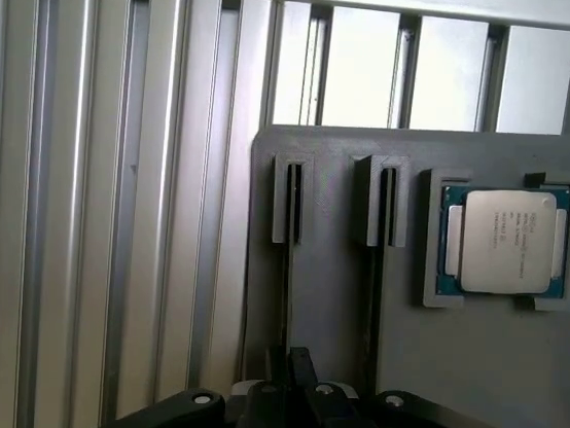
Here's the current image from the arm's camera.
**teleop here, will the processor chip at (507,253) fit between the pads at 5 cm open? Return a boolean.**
True

